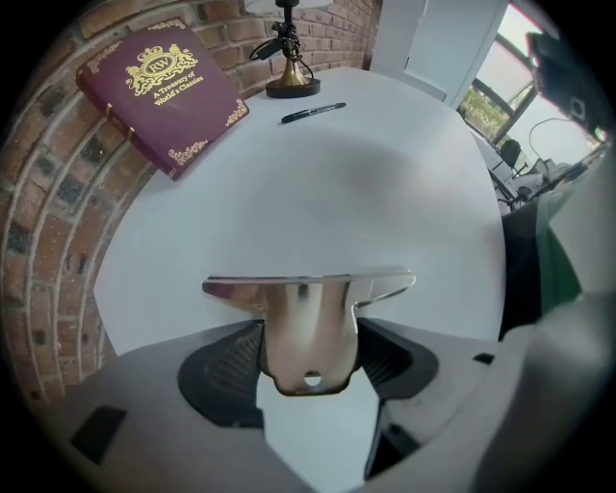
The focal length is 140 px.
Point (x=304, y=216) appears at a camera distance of 0.14 meters.
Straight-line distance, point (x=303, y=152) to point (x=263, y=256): 0.14 meters.
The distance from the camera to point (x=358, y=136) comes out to 0.18 meters.
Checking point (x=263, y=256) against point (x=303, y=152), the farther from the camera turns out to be point (x=303, y=152).
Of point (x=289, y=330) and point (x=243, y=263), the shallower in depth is point (x=289, y=330).
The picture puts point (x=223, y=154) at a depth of 0.16 meters.
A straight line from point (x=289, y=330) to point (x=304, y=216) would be 0.10 meters long.
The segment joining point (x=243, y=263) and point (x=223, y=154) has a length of 0.16 meters.
